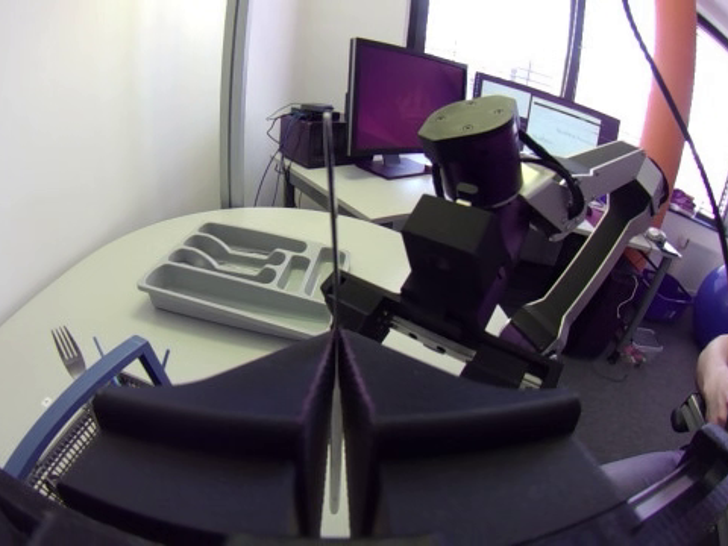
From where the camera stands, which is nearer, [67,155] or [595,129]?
[67,155]

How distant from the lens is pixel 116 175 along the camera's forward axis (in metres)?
0.705

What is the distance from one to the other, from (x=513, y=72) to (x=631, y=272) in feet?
5.238

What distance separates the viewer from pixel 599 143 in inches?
58.18

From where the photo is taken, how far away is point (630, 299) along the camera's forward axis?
4.439 feet

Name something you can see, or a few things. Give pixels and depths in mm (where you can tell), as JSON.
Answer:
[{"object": "grey organizer", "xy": [237, 273]}, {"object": "knife", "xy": [334, 228]}, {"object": "fork", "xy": [69, 349], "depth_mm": 250}]

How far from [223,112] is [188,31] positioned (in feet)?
1.167

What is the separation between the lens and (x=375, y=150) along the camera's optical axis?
1.278 m

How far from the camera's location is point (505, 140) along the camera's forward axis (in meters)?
0.172

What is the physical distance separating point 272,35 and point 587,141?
1.751m

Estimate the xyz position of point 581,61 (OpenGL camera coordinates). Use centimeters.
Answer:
(166.1, 150.1, -180.6)

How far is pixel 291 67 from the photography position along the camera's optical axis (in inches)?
67.00

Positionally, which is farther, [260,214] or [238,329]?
[260,214]

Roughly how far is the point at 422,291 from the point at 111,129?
880 millimetres

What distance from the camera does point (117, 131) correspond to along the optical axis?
66.2 centimetres

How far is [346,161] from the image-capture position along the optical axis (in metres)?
1.460

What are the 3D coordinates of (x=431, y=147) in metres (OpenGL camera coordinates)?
(0.040, 0.071, -0.186)

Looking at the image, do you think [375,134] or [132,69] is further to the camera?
[375,134]
